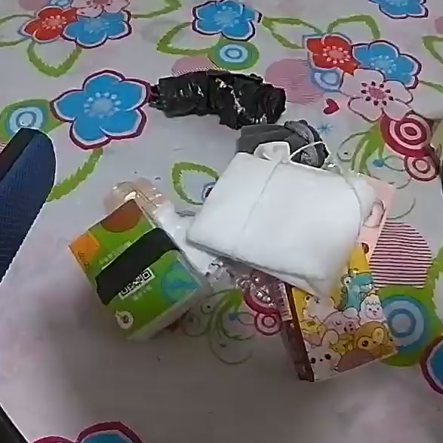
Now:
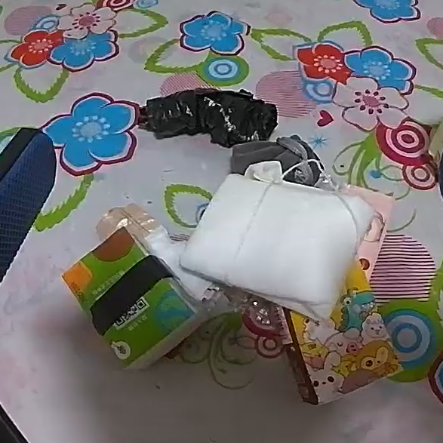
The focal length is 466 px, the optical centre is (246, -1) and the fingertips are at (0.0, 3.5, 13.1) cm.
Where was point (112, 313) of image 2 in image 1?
[118, 282]
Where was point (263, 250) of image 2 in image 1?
[270, 227]
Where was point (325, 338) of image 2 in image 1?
[324, 316]
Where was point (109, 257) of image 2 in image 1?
[116, 228]
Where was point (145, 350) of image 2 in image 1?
[148, 321]
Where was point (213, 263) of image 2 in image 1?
[219, 237]
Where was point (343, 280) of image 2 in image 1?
[344, 260]
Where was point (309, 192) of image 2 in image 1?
[315, 172]
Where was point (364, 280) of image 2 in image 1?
[364, 262]
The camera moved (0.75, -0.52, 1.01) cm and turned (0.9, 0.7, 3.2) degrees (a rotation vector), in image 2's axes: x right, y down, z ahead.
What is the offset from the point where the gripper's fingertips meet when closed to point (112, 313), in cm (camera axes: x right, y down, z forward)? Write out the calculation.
Same point in image 1: (118, 282)
Lens distortion: too large to triangulate
Depth by eye: about 19.9 cm
Right of the camera: about -7.1 cm
Down from the camera: about 16.6 cm
Offset = (right, down, depth) - fingertips = (-7.1, 16.6, 19.9) - (0.0, 3.5, 13.1) = (-7.1, 13.1, 6.8) cm
Between the fingers? no
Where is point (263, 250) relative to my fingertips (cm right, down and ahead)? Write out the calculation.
Same point in image 1: (270, 227)
Lens distortion: too large to triangulate
Depth by eye: about 20.8 cm
Right of the camera: about 0.9 cm
Down from the camera: about 12.5 cm
Offset = (right, down, depth) - fingertips = (0.9, 12.5, 20.8) - (0.0, 3.5, 13.1) = (0.9, 9.0, 7.7) cm
Between the fingers? no
